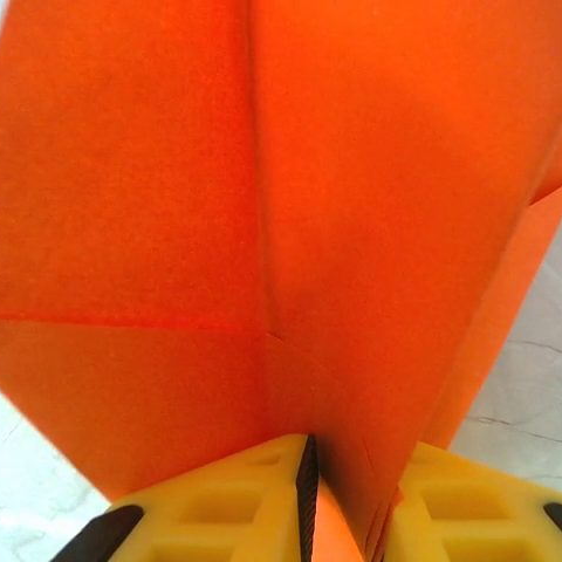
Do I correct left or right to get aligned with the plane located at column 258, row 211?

left

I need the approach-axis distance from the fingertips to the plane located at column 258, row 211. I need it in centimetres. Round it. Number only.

1

